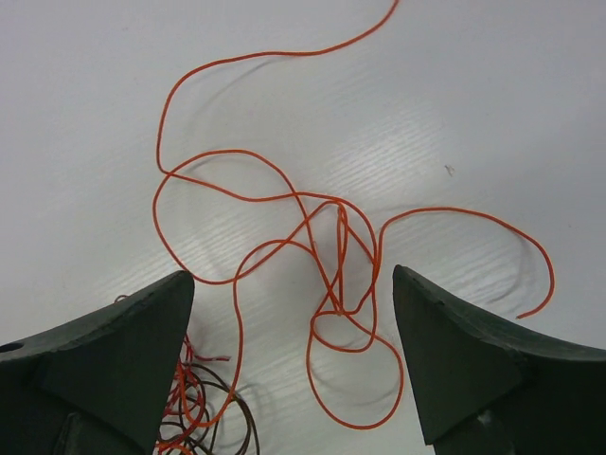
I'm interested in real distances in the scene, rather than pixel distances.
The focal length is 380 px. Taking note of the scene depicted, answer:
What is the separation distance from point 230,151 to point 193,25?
8.8 centimetres

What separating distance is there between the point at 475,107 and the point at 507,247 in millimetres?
87

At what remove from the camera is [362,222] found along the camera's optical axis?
0.231 metres

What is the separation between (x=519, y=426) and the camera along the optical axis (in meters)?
0.064

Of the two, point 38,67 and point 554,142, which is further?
point 38,67

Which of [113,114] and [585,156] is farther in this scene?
[113,114]

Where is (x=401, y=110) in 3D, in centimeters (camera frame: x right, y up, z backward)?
(6.0, 7.4, -23.0)

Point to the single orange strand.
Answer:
(294, 194)

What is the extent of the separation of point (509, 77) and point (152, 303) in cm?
23.5

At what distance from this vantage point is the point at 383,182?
23.0cm

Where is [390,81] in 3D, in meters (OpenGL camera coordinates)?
(0.053, 0.092, -0.230)

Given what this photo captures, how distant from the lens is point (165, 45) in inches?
9.51

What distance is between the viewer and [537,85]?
8.82 inches

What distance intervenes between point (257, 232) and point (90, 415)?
162 mm

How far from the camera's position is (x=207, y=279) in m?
0.238

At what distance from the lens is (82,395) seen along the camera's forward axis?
77 millimetres

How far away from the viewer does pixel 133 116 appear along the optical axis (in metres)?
0.243
